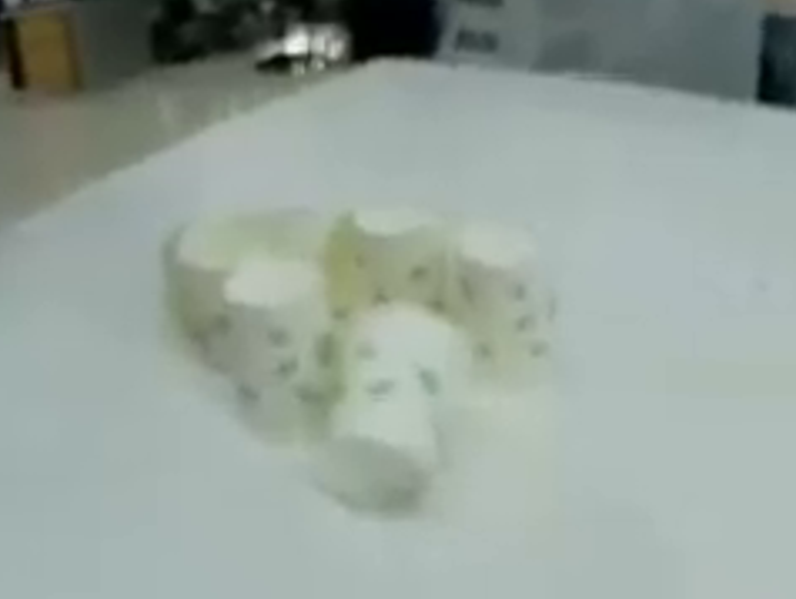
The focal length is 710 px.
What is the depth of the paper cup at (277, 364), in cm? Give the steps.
True size ≈ 9.8 cm
Opposite edges: (277, 259), (277, 436)
Apparent size = 436 - 259 = 177 px
Distance from the camera = focal length * true size / apparent size = 710 * 9.8 / 177 = 39.3 cm
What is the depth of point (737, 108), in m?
0.954
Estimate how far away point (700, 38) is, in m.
0.999
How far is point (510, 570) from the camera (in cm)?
30.2
